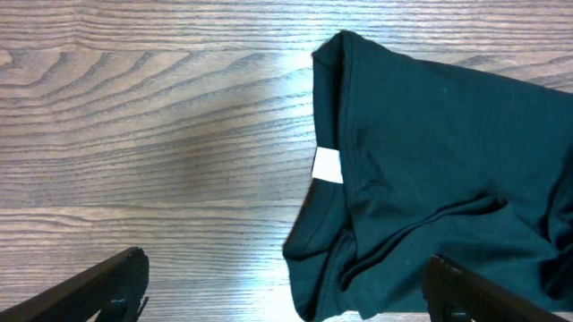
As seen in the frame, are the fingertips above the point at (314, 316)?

Yes

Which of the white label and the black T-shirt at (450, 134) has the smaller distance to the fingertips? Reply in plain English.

Nearer: the white label

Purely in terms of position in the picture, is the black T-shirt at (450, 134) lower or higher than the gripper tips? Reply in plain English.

The black T-shirt at (450, 134) is higher in the picture.

